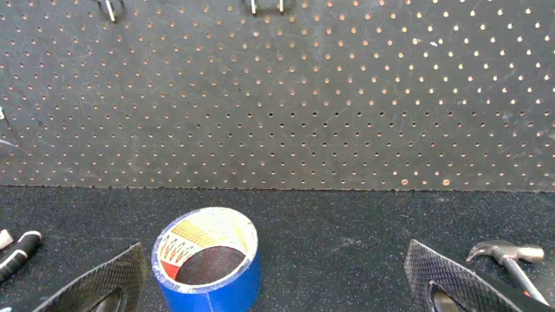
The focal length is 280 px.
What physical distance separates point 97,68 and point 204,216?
220mm

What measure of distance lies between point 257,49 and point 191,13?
0.078 meters

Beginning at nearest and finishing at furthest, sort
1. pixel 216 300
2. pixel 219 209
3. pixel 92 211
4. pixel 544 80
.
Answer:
pixel 216 300 → pixel 219 209 → pixel 544 80 → pixel 92 211

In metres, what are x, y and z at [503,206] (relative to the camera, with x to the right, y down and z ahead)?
(0.268, 0.056, 0.332)

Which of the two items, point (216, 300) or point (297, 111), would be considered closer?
point (216, 300)

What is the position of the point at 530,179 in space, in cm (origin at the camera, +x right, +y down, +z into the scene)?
(31.2, 2.6, 34.6)

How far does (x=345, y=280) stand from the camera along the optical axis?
0.853 feet

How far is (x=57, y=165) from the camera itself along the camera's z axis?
39.3cm

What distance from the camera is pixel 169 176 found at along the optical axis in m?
0.385

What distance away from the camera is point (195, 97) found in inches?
13.20

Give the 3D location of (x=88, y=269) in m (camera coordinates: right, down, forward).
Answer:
(-0.049, 0.029, 0.073)

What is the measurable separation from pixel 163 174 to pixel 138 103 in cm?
9.9

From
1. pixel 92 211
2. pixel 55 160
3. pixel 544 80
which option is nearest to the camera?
pixel 544 80

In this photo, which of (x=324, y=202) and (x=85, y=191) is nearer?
(x=324, y=202)

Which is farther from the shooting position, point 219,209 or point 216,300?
point 219,209

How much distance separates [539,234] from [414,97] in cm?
19.2

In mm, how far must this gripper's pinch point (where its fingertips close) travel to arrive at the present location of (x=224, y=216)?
185

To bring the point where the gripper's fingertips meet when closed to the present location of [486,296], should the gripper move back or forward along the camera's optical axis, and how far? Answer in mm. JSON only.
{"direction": "back", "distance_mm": 35}

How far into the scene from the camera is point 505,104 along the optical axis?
310 mm

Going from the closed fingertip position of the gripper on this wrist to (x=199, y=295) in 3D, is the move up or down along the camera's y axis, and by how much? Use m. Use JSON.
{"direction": "down", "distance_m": 0.066}

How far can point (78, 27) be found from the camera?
0.312 meters

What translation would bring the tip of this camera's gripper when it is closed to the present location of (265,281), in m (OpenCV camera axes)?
(-0.010, 0.083, 0.164)

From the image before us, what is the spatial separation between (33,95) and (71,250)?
7.89 inches

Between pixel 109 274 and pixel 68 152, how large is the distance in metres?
0.389

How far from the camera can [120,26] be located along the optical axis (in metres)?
0.308

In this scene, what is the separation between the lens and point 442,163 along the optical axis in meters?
0.345

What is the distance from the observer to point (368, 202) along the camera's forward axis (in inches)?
13.80
